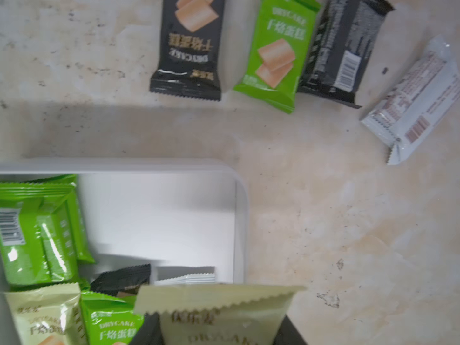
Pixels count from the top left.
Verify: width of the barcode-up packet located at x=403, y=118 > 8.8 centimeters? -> No
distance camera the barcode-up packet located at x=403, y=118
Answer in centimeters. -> The depth is 18 centimeters.
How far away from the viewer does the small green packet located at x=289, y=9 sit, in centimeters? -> Its depth is about 16 centimeters.
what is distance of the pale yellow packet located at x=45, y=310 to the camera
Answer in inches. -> Roughly 6 inches.
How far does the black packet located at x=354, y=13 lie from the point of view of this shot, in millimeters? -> It's 159 millimeters away.
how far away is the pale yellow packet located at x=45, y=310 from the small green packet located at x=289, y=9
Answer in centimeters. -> Looks like 27 centimeters.
